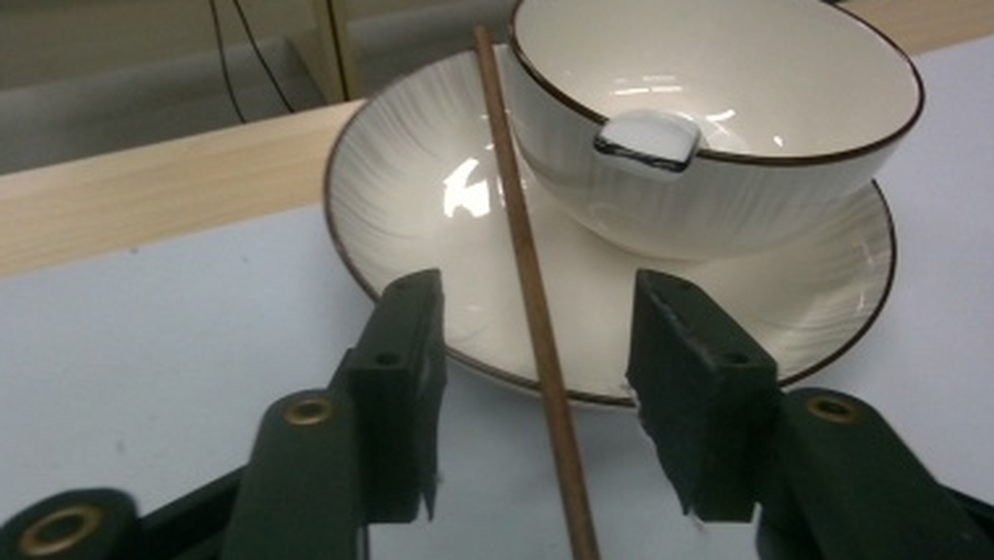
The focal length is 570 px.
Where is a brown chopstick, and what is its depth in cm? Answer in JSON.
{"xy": [524, 242], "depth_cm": 15.6}
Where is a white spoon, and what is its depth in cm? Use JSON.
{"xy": [647, 142], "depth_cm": 10.3}
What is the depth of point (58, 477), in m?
0.15
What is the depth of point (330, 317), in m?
0.18
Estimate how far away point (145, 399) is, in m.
0.16
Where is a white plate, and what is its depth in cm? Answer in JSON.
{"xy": [411, 187], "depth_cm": 20.9}
